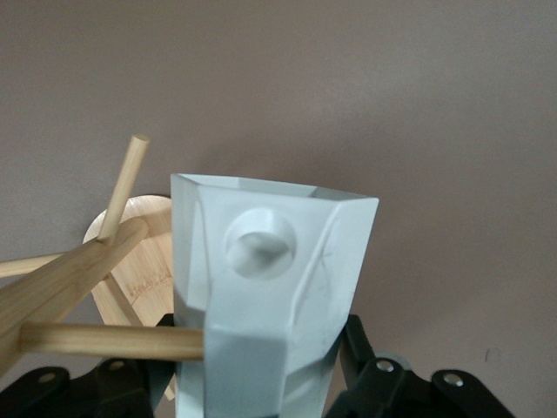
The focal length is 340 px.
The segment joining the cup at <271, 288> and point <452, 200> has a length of 0.403 metres.
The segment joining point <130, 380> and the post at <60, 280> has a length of 0.076 metres.
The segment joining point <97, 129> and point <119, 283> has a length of 0.158 metres.
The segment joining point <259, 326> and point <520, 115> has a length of 0.502 metres.
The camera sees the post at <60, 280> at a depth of 0.151 metres.
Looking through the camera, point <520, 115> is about 0.448 metres away.
